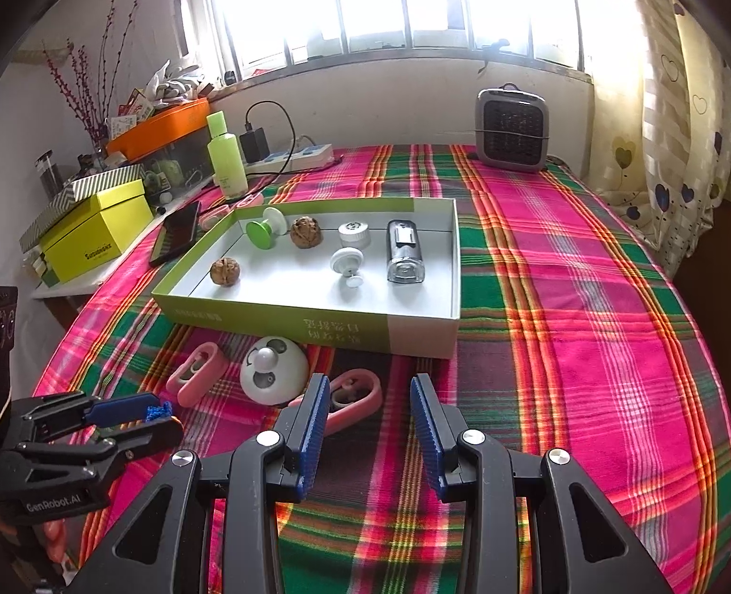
Farther one, the spot at (x=594, y=294) or the spot at (x=199, y=437)?
Answer: The spot at (x=594, y=294).
Which has the larger depth value, the spot at (x=344, y=268) or the spot at (x=485, y=403)?
Answer: The spot at (x=344, y=268) is the farther one.
how far the spot at (x=199, y=437) from the spot at (x=594, y=294)
Use meters. Round it.
Answer: Looks like 0.31 m.
How far is the spot at (x=488, y=245) to the spot at (x=245, y=185) in meters? Round it.
Answer: Just about 0.40 m.
Does the spot at (x=488, y=245) sit beyond the 0.3 m mark from the camera?
Answer: no
